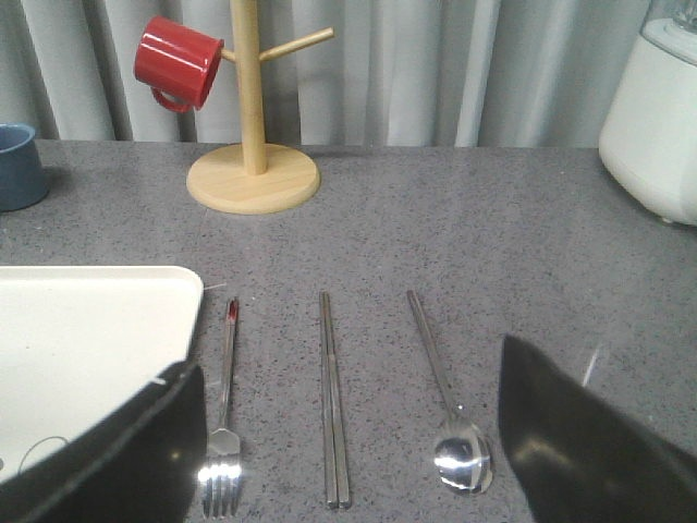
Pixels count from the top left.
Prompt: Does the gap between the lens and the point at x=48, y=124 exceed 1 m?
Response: no

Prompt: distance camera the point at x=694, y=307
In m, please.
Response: Roughly 0.465 m from the viewpoint.

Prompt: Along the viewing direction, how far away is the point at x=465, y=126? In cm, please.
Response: Around 69.9 cm.

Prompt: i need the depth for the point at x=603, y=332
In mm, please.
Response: Roughly 437 mm.

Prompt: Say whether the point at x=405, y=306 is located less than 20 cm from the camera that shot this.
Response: no

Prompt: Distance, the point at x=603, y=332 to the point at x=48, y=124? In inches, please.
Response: roughly 26.9 in

